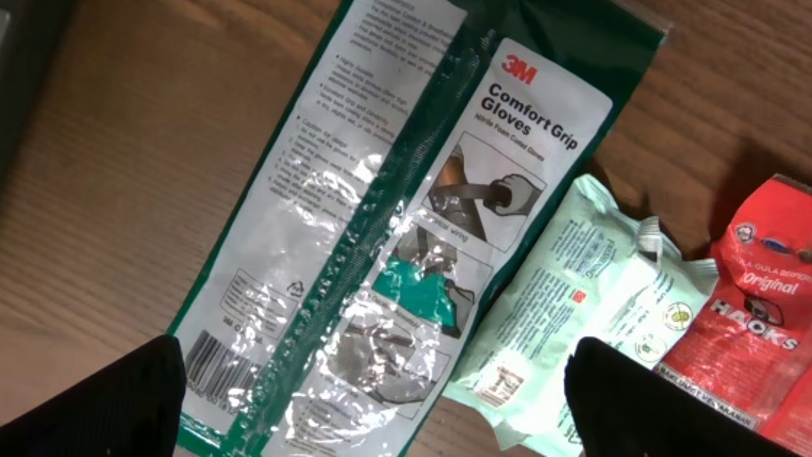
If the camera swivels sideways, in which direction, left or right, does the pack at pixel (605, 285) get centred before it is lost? right
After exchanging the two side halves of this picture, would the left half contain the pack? yes
